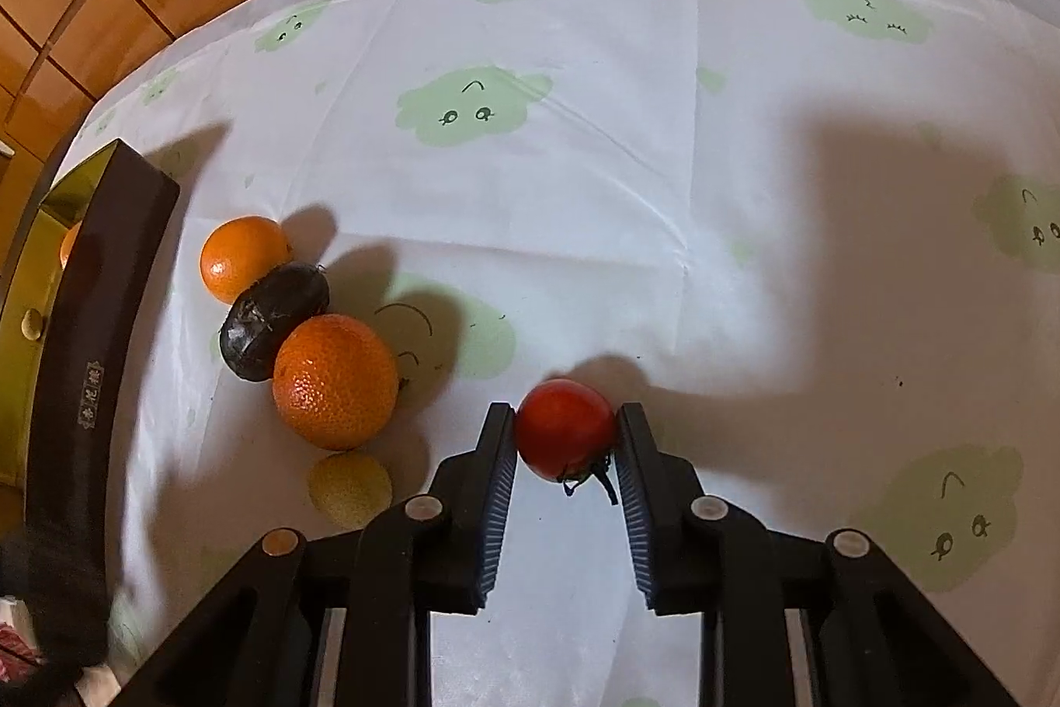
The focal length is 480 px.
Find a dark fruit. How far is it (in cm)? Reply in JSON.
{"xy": [292, 292], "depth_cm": 13.0}
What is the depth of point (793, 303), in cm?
12.8
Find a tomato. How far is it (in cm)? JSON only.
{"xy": [564, 422], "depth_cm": 11.0}
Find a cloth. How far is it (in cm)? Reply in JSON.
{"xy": [835, 191], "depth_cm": 13.7}
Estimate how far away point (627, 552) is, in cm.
11.1
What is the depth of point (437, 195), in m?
0.168
